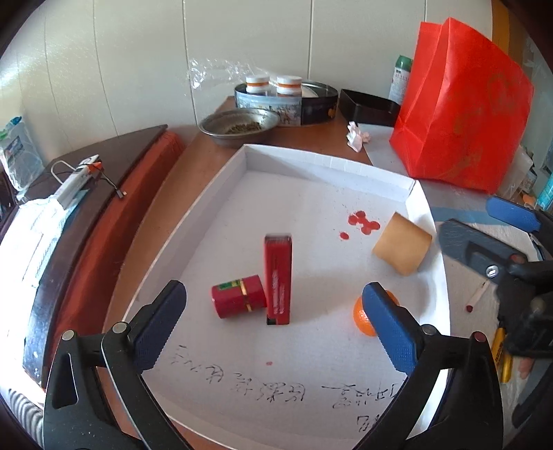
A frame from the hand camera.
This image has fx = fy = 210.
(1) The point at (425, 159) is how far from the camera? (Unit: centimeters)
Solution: 27.4
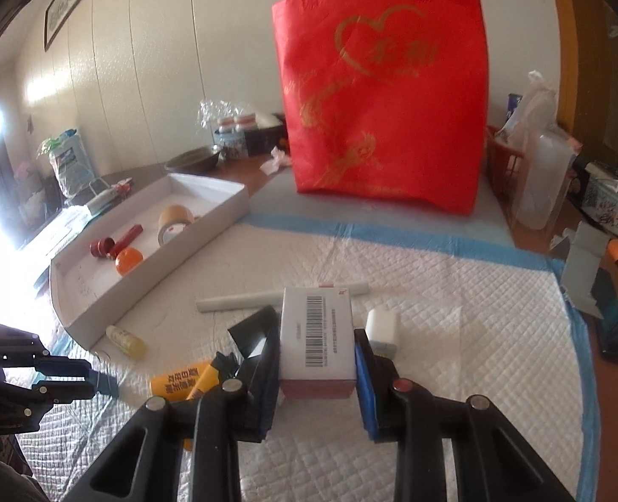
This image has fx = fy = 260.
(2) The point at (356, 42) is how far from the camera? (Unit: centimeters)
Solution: 22.1
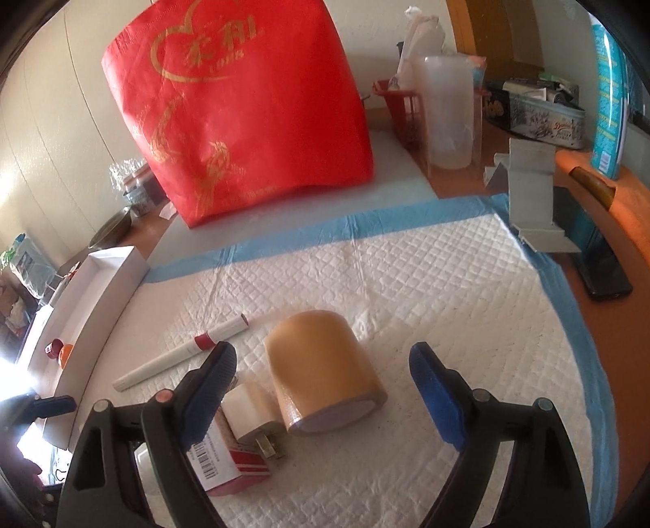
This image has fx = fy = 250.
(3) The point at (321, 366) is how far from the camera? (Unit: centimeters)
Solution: 9.9
